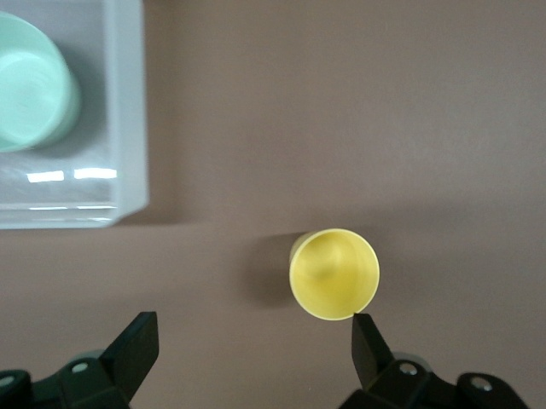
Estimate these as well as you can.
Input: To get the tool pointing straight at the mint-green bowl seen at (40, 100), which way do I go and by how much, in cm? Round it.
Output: left by 23 centimetres; up by 16 centimetres
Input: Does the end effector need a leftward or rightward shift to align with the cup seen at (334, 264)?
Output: right
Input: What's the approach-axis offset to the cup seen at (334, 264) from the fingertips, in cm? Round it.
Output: 19 centimetres
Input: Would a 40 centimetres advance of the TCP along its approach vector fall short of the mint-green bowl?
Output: no
